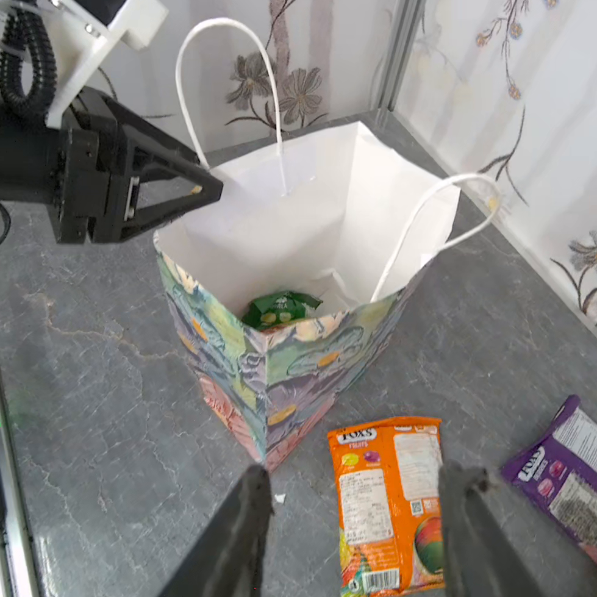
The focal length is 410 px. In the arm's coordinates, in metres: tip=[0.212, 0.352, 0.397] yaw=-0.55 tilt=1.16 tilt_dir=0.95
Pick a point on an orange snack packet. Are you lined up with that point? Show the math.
Orange snack packet: at (386, 455)
Going straight down, the gripper lands at: (281, 586)
Gap right in the picture ≈ 0.103 m
Gap up in the picture ≈ 0.106 m
Picture right, in the arm's axes = (cos(yaw), sin(yaw)) = (cos(-0.55), sin(-0.55)) = (0.853, -0.523)
Picture up, in the arm's axes = (-sin(yaw), cos(yaw)) = (0.523, 0.853)
Move = gap right × picture right + gap up × picture up = 0.103 × (0.853, -0.523) + 0.106 × (0.523, 0.853) = (0.143, 0.037) m
Goal = tip + move = (0.212, 0.352) + (0.143, 0.037) = (0.355, 0.389) m
Length of the move = √(0.143² + 0.037²) = 0.148 m
Lined up (within 0.02 m)? 0.148 ≥ 0.02, so no
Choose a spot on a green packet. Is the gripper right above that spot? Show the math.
Green packet: at (280, 307)
Going straight down, the gripper lands at: (281, 586)
Gap right in the picture ≈ -0.026 m
Gap up in the picture ≈ 0.232 m
Picture right, in the arm's axes = (cos(yaw), sin(yaw)) = (cos(-0.55), sin(-0.55)) = (0.853, -0.523)
Picture up, in the arm's axes = (-sin(yaw), cos(yaw)) = (0.523, 0.853)
Move = gap right × picture right + gap up × picture up = -0.026 × (0.853, -0.523) + 0.232 × (0.523, 0.853) = (0.099, 0.211) m
Goal = tip + move = (0.212, 0.352) + (0.099, 0.211) = (0.311, 0.563) m
Length of the move = √(0.099² + 0.211²) = 0.233 m
Lined up (within 0.02 m)? 0.233 ≥ 0.02, so no
